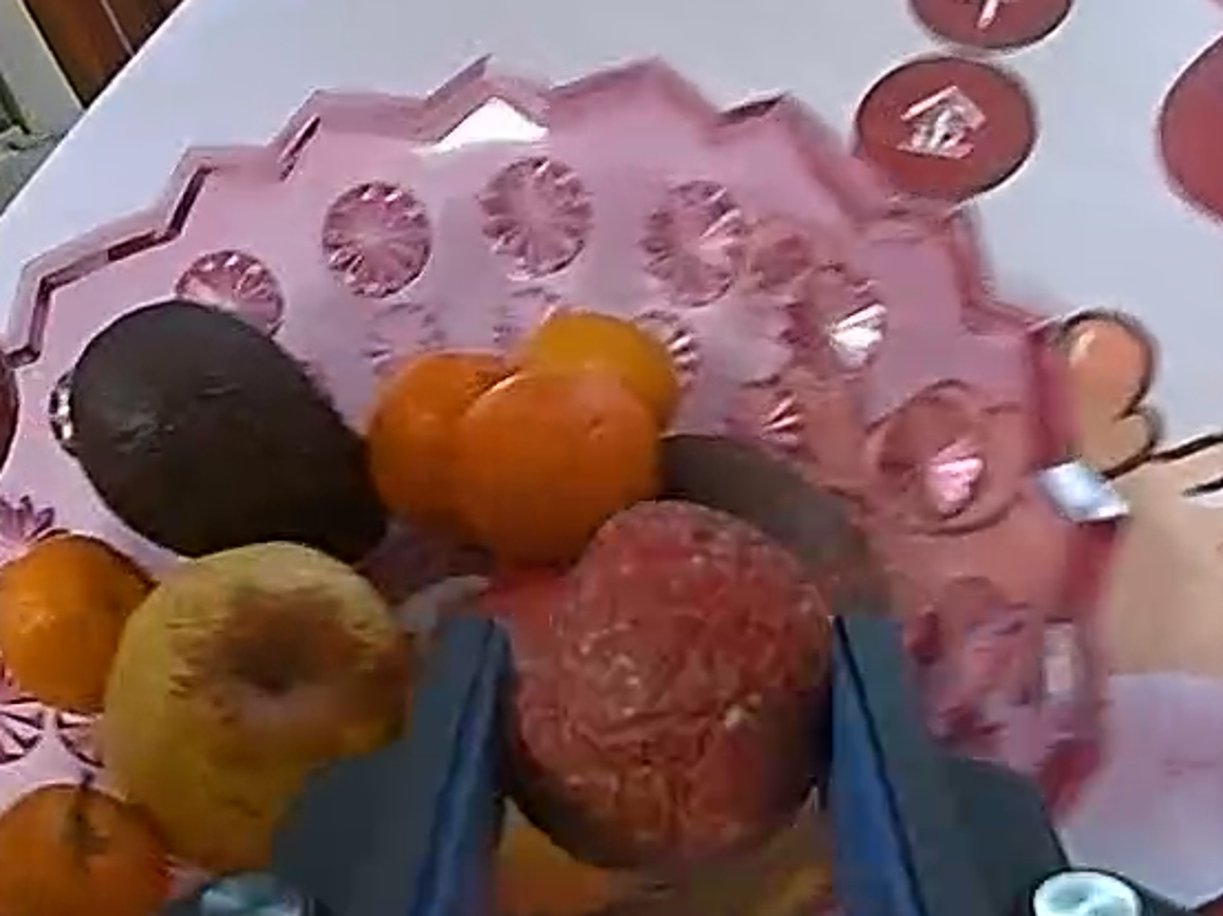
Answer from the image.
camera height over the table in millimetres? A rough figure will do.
291

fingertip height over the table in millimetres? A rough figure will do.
169

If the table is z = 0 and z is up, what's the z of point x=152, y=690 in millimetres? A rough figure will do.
71

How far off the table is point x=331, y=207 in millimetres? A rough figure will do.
52

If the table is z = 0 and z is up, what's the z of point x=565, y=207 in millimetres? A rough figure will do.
47

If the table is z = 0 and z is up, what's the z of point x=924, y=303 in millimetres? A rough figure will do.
61

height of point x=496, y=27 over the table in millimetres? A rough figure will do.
0

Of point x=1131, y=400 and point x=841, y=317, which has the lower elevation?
point x=1131, y=400

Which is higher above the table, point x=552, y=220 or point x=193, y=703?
point x=193, y=703

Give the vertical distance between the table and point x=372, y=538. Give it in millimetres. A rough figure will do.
23

